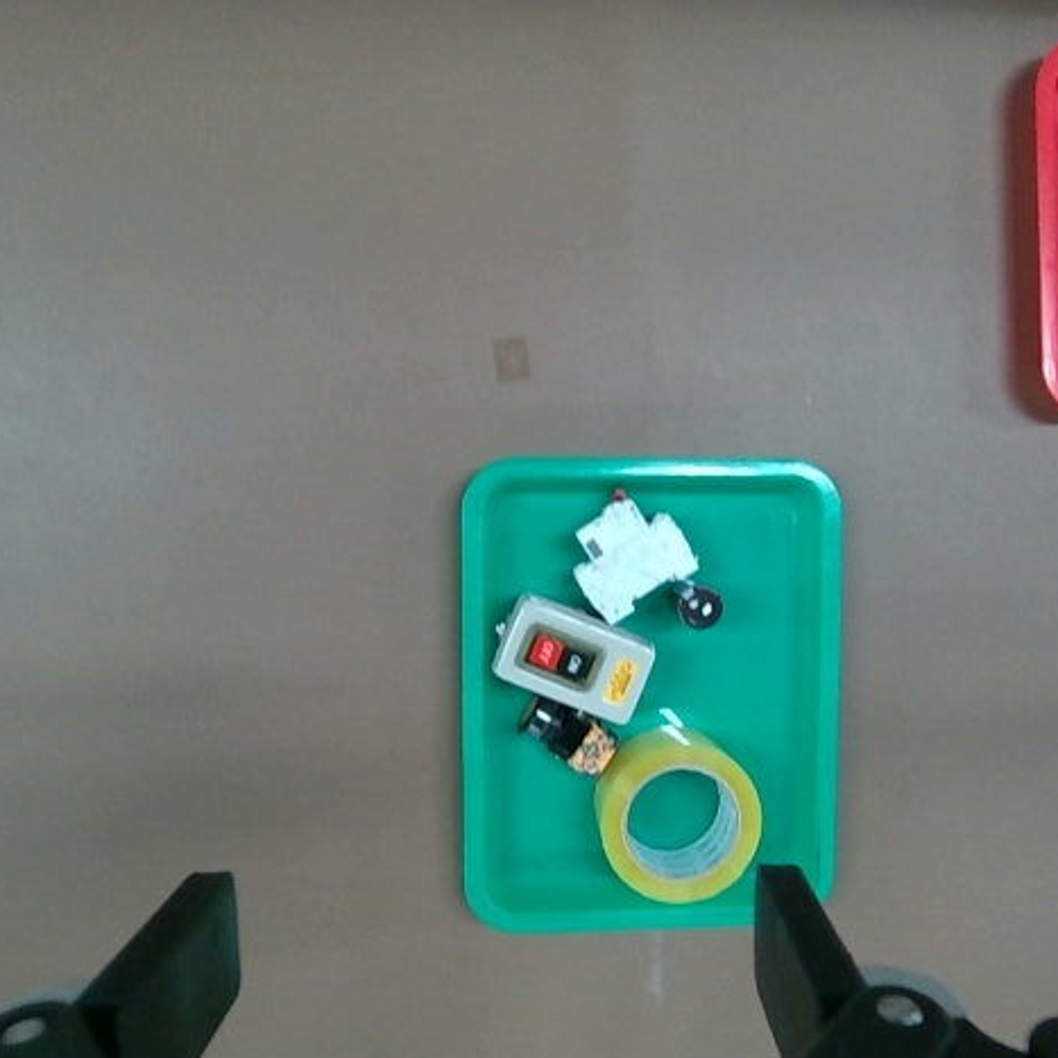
1. Using a camera-centered coordinate system with x right, y up, z backward, where is the tape, in meters?
(0.096, -0.224, -0.614)
